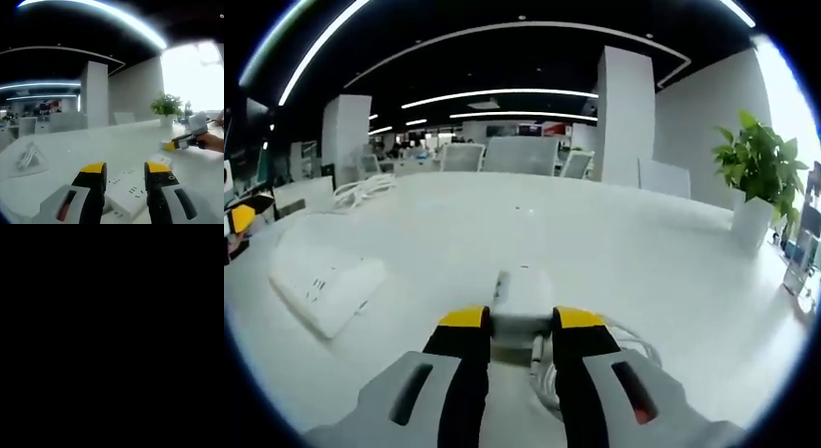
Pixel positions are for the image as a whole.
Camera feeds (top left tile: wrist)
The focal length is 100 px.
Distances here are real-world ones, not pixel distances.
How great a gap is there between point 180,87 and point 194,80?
1.264ft

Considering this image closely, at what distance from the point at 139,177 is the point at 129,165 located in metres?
0.089

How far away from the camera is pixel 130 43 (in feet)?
6.773

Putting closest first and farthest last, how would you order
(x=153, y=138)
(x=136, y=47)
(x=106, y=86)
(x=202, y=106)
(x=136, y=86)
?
1. (x=153, y=138)
2. (x=202, y=106)
3. (x=136, y=47)
4. (x=136, y=86)
5. (x=106, y=86)

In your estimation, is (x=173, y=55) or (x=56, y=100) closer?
(x=173, y=55)

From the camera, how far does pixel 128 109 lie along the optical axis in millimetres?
2987

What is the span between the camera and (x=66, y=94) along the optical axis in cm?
412.9

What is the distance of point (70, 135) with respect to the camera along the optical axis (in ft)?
2.139

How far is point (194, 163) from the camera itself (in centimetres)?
18.4

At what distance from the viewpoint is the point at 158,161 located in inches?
8.33

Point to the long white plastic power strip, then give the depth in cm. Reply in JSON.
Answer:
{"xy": [126, 193], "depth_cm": 12.1}

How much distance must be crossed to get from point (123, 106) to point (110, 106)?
2.135ft

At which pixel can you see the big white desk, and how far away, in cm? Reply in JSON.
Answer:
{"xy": [109, 144], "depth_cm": 44.6}

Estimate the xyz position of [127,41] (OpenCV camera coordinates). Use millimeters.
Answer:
(326, -1782, 2013)

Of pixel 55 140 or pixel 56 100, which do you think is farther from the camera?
pixel 56 100

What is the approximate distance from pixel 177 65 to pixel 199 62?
0.595 meters

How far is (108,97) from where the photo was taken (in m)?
3.589

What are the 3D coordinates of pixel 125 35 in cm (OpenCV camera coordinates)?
(25.1, -180.5, 179.9)

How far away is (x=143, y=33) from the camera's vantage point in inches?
63.88
